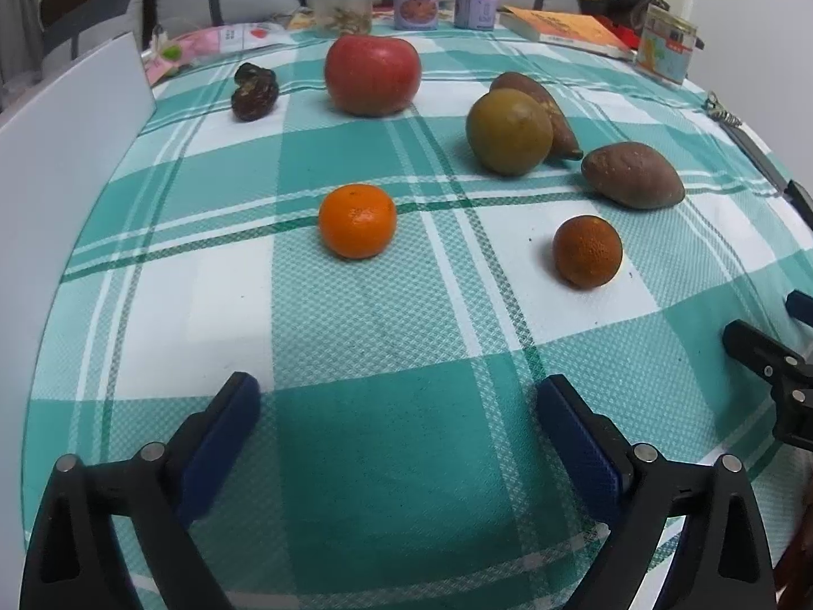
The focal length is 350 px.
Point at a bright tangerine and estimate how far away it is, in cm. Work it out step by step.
Position in the image: (357, 222)
Opposite edges: (317, 221), (397, 221)
Size in the image = 397 - 317 = 80 px
Real size: about 3.2 cm
Depth = focal length * real size / size in the image = 350 * 3.2 / 80 = 14.0 cm
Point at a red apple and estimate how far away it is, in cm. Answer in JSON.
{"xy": [373, 76], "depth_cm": 19.5}
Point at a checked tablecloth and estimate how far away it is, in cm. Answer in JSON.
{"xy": [378, 450], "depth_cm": 10.0}
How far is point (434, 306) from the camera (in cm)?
13.2
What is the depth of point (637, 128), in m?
0.243
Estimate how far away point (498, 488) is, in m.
0.091
